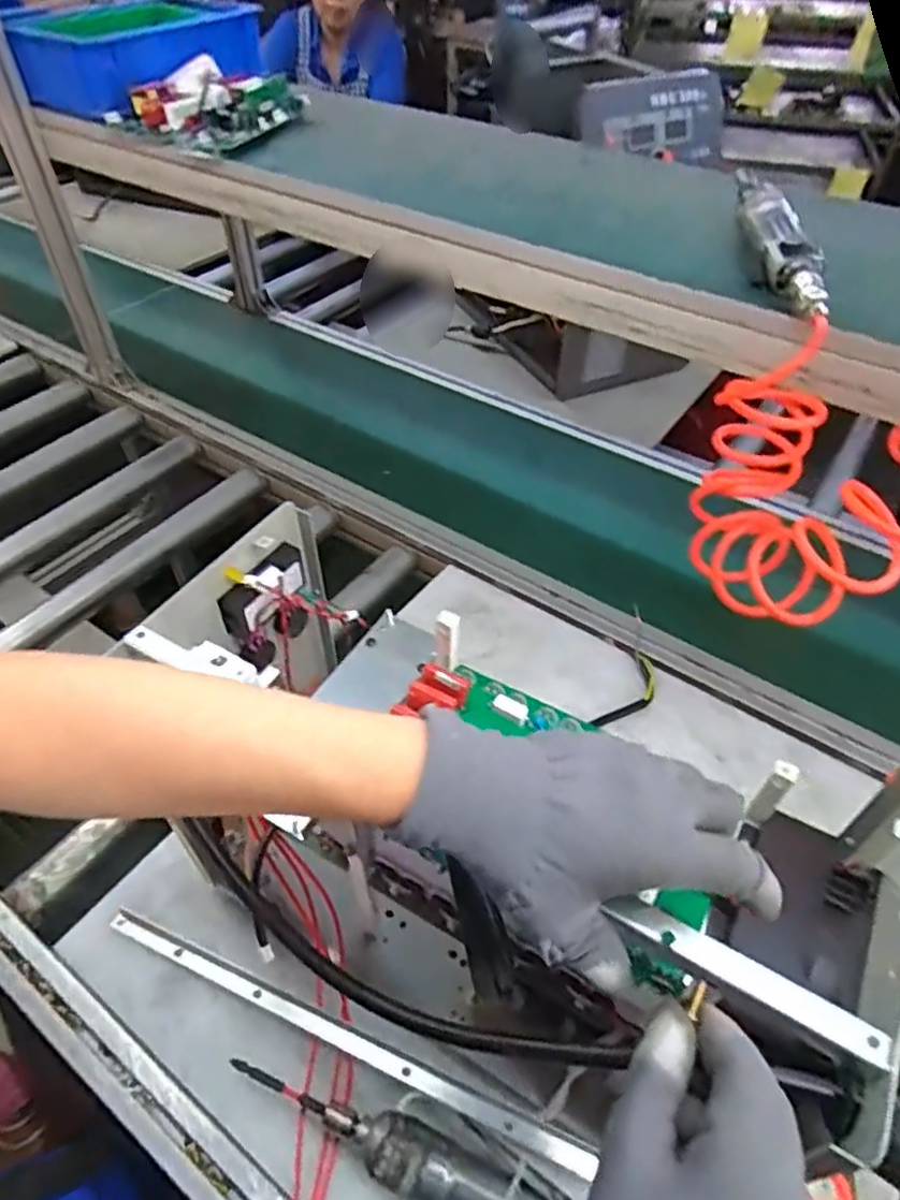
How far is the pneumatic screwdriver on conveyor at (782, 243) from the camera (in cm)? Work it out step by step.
Opposite edges: (748, 171), (804, 319)
Physical span ~ 13.4 cm
Apparent span = sqrt((804 - 748)**2 + (319 - 171)**2) = 158 px
Focal length ~ 710 px
Distance = focal length * physical span / apparent span = 710 * 13.4 / 158 = 60.2 cm
